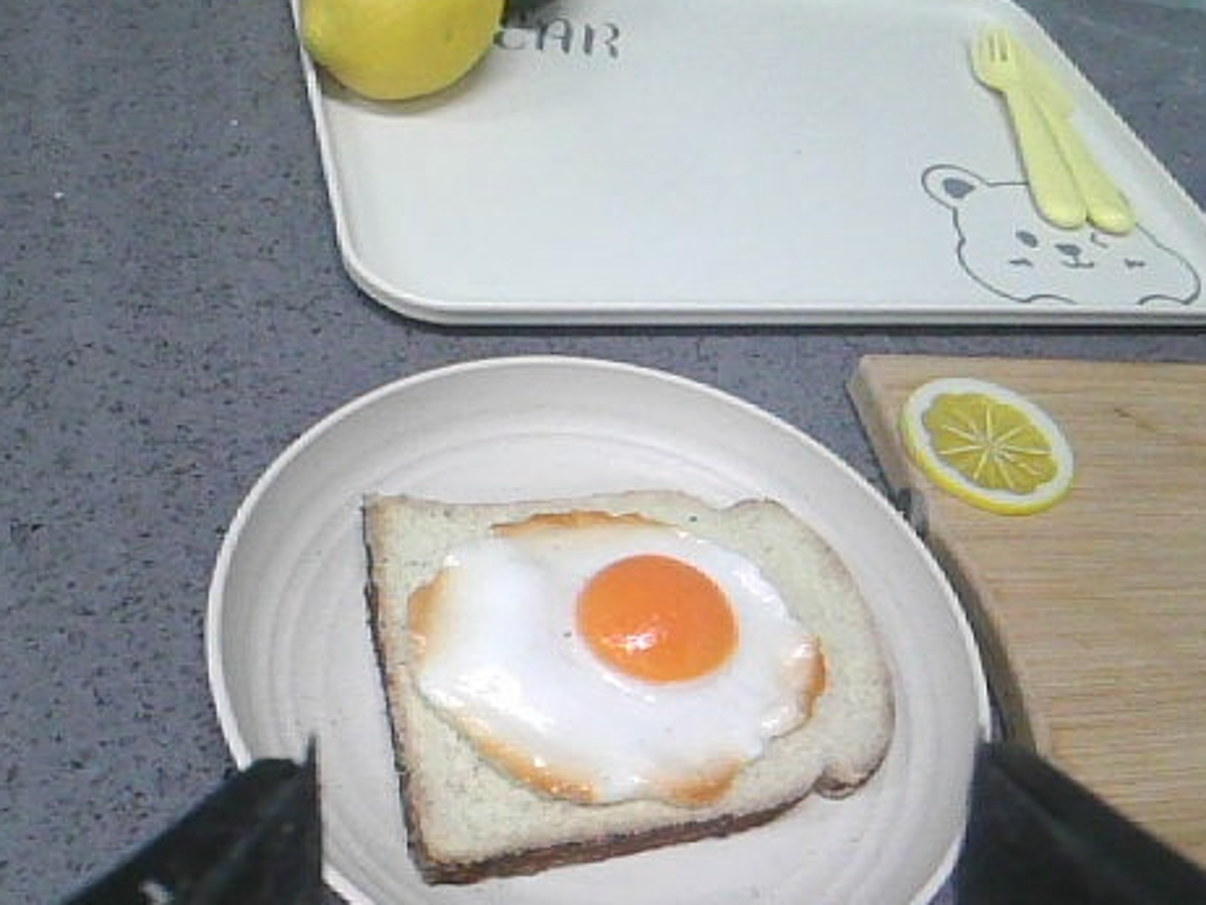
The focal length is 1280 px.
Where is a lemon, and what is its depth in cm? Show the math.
Position in the image: (403, 16)
Endpoints: (301, 33), (497, 33)
Apparent span = 497 - 301 = 196 px
Physical span ≈ 7.4 cm
Distance from the camera = focal length * physical span / apparent span = 1280 * 7.4 / 196 = 48.3 cm
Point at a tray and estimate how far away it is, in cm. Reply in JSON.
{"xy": [763, 149], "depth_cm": 55.6}
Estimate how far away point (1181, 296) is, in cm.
55.2
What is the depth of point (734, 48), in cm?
60.9
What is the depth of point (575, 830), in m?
0.296
